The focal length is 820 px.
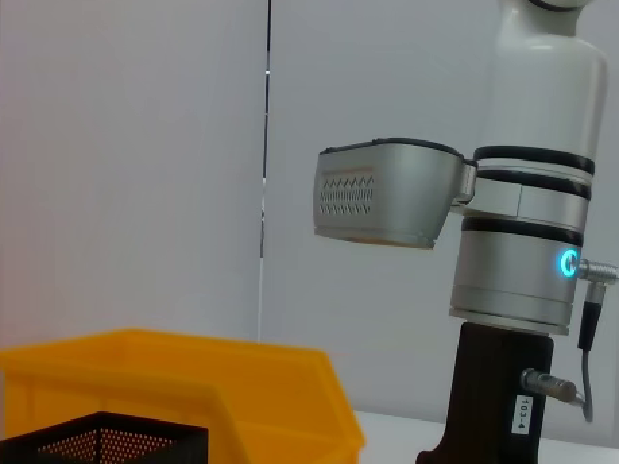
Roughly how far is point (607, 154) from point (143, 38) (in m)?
0.465

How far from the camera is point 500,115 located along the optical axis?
0.402m

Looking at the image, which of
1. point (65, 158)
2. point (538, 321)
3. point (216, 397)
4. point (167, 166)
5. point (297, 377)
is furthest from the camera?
point (167, 166)

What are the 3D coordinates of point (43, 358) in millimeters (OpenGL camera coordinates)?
(-184, -88, -572)

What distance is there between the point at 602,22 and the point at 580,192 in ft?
1.651

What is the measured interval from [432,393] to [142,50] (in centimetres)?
46.0

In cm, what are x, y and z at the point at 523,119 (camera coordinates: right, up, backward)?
(10.2, 5.4, -39.3)

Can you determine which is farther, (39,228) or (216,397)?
(39,228)

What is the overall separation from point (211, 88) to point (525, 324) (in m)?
0.556

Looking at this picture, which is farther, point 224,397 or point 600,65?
point 224,397

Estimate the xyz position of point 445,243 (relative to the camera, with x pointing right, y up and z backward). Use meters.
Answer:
(0.146, -0.012, -0.877)

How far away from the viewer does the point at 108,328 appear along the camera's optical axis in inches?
28.47

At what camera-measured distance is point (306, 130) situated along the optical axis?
940mm

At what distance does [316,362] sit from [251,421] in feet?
0.229

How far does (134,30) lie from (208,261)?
24.9 centimetres

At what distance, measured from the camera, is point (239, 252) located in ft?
3.035

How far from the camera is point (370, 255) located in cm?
91.1

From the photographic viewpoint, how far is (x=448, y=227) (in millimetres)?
876

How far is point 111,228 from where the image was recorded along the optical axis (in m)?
0.723

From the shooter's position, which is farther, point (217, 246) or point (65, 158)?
point (217, 246)

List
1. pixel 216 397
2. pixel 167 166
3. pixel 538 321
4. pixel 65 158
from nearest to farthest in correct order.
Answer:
pixel 538 321 → pixel 216 397 → pixel 65 158 → pixel 167 166

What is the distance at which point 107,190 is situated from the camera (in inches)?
28.16

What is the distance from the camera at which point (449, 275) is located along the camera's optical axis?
876mm
